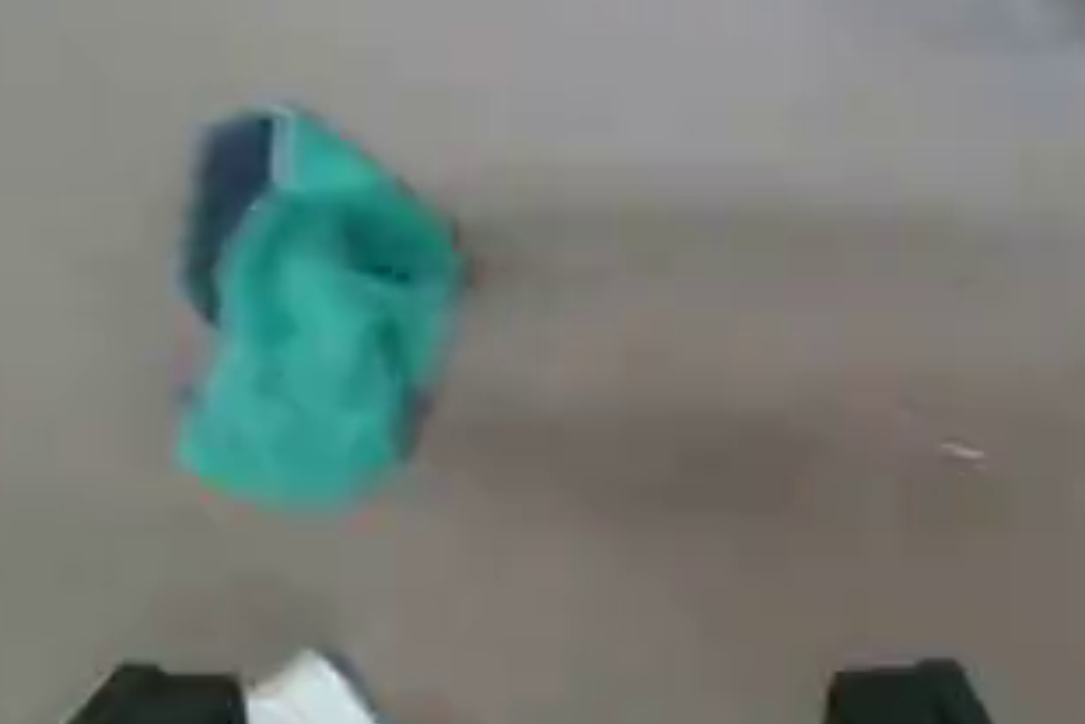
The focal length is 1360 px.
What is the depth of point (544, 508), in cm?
51.0
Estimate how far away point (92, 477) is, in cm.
52.0
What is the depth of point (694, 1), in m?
0.471
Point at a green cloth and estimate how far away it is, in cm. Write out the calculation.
Pixel: (334, 271)
Edge pixels: (259, 499), (383, 168)
Size in pixels = √((383 - 259)² + (499 - 168)²) = 353 px
True size ≈ 12.5 cm
Distance = focal length · true size / size in pixels = 1360 · 12.5 / 353 = 48.2 cm
